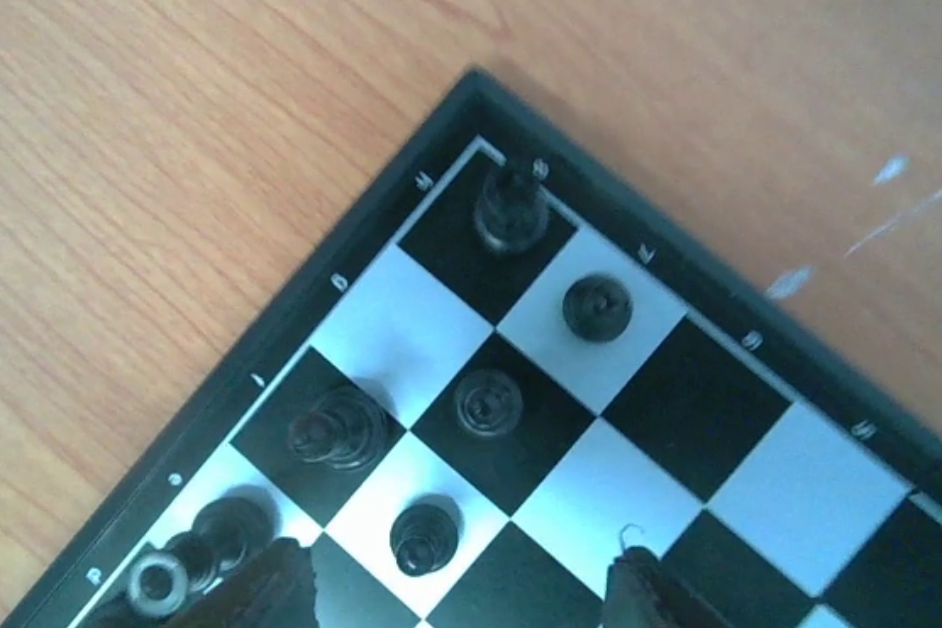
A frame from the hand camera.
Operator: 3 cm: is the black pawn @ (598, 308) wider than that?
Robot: no
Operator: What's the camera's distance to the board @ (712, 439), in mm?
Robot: 152
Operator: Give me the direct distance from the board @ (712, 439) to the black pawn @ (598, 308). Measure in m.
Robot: 0.04
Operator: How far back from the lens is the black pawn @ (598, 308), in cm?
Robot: 15
